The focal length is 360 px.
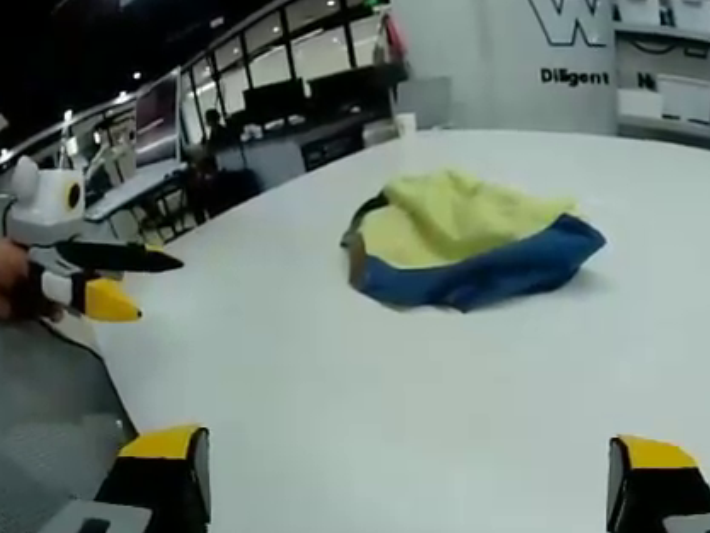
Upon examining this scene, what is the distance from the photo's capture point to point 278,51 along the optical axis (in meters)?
4.238

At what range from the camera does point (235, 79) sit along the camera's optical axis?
16.256ft

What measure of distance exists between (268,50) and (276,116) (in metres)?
2.313

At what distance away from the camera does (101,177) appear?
3.473 metres

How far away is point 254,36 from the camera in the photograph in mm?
4343

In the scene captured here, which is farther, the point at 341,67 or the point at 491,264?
the point at 341,67

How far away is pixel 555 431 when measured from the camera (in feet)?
0.576

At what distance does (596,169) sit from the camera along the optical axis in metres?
0.577

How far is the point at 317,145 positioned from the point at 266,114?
32.31 inches

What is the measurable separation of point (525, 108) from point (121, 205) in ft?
8.914

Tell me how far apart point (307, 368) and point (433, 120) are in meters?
2.578

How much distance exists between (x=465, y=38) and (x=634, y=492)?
2860mm

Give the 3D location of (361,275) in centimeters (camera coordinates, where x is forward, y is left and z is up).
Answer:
(37.5, -0.7, -0.9)

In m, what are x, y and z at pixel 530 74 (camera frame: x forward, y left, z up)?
(2.218, -1.281, 1.484)

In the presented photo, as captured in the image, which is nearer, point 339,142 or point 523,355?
point 523,355

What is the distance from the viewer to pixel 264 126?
282.9cm

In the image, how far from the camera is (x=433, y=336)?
0.929 ft

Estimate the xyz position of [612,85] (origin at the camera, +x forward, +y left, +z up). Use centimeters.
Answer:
(185.0, -178.1, 132.5)

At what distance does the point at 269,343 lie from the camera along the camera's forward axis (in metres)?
0.324

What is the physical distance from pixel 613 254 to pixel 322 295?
322mm

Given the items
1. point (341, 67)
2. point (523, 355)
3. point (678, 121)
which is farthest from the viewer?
point (341, 67)

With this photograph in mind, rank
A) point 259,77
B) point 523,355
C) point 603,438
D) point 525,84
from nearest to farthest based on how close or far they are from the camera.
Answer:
point 603,438 → point 523,355 → point 525,84 → point 259,77

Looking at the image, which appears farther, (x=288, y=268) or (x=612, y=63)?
(x=612, y=63)
